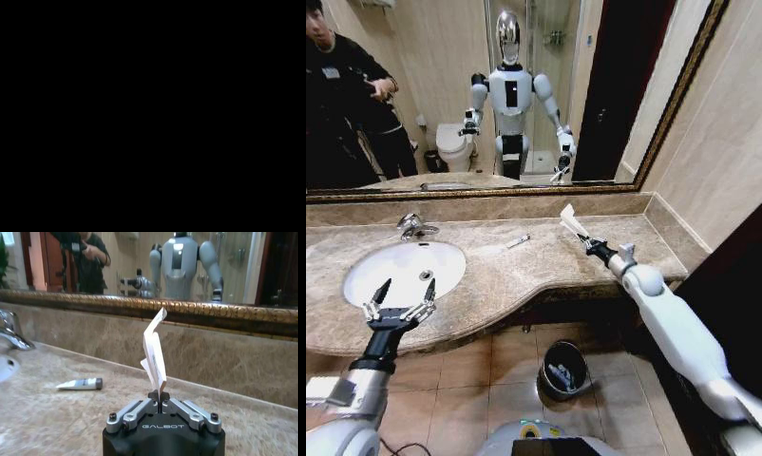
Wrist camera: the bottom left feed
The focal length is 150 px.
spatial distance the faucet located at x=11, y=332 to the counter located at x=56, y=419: 20 inches
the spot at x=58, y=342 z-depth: 26 inches
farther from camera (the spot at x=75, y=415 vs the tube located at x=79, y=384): The tube located at x=79, y=384
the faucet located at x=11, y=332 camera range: 24 inches
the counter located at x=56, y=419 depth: 12 inches
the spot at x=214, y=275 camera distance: 45 inches
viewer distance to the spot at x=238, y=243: 78 inches
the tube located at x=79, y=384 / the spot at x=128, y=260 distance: 109 inches
